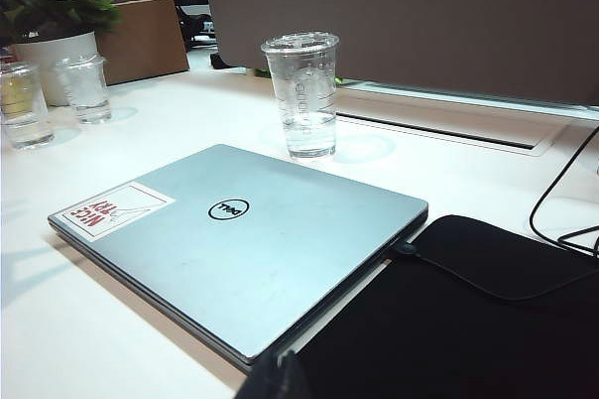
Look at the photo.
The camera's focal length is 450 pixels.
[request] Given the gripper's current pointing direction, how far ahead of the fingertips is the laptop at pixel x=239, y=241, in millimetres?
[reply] 250
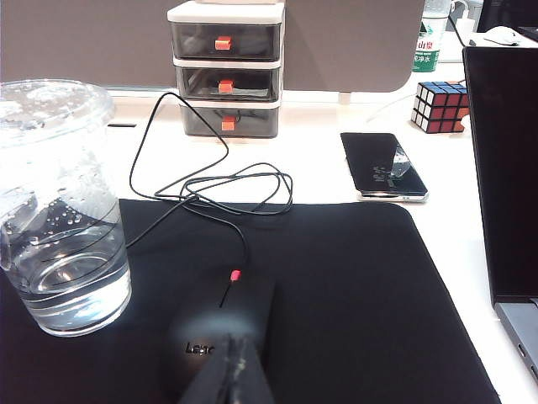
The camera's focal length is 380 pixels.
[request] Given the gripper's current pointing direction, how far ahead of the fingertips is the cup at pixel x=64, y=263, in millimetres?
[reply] 107
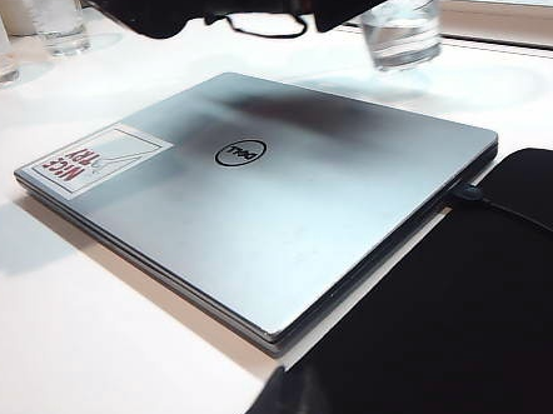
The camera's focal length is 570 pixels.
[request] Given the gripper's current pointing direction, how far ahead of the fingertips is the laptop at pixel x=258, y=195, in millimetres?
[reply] 255
